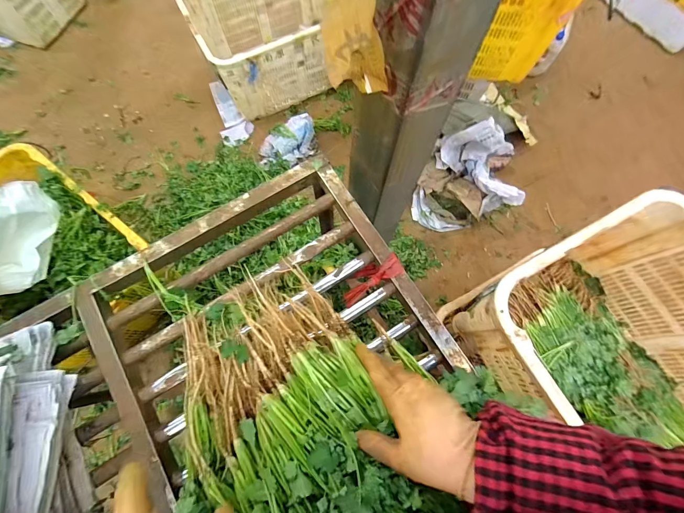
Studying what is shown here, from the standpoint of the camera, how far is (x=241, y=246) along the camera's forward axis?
0.501m

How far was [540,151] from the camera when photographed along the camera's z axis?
1.611 metres

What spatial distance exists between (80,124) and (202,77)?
2.109 feet

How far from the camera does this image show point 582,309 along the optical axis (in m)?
0.851

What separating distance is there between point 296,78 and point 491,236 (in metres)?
1.158

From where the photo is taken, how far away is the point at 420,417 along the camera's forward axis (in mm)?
304

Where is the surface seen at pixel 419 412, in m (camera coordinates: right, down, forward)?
(0.074, 0.149, 0.307)

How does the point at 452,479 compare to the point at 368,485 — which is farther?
the point at 368,485

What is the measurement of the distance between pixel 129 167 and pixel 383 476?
166.8cm

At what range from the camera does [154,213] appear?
138.1 centimetres

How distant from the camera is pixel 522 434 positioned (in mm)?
275

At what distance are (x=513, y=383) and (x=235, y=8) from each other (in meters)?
1.863

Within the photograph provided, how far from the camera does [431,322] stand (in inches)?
18.24

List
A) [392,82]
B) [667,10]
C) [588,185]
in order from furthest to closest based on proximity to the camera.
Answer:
[667,10] → [588,185] → [392,82]

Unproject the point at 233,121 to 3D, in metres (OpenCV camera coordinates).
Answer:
(-0.523, -0.652, 1.546)

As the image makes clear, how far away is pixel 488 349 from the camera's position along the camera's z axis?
733mm

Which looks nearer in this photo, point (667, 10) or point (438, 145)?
point (438, 145)

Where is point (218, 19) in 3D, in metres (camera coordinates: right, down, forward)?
(-0.579, -1.115, 1.509)

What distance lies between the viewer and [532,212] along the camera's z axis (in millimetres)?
1518

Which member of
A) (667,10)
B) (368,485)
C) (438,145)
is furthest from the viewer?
(667,10)

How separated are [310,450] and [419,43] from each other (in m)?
0.415

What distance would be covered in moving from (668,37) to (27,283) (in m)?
3.292

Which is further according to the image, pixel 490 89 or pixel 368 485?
pixel 490 89
